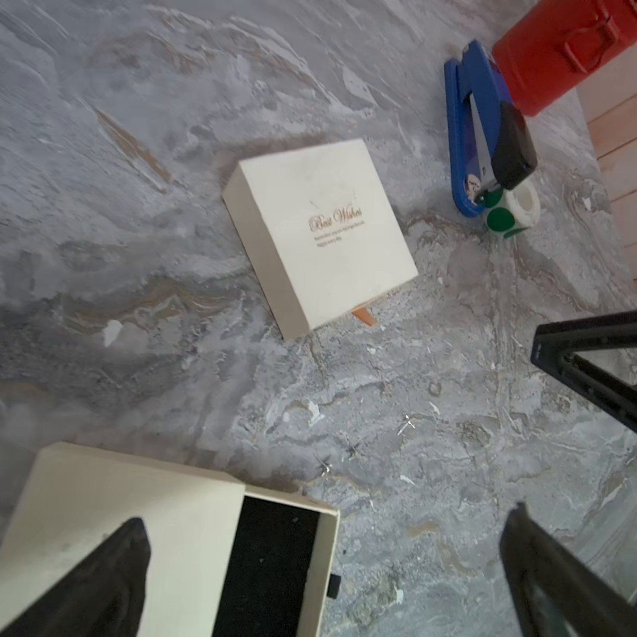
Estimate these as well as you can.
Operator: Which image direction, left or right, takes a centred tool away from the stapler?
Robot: left
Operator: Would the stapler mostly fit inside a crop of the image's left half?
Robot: no
